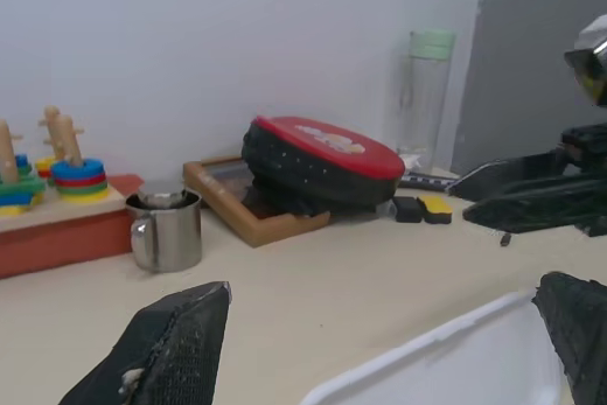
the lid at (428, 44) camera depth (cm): 76.0
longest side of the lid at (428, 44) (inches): 2.7
